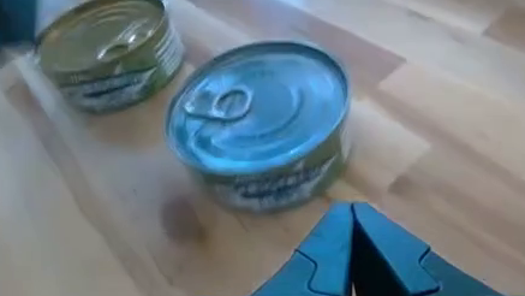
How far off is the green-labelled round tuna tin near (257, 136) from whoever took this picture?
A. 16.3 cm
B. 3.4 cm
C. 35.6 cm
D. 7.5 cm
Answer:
A.
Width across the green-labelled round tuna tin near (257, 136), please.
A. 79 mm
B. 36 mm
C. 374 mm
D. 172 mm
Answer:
A.
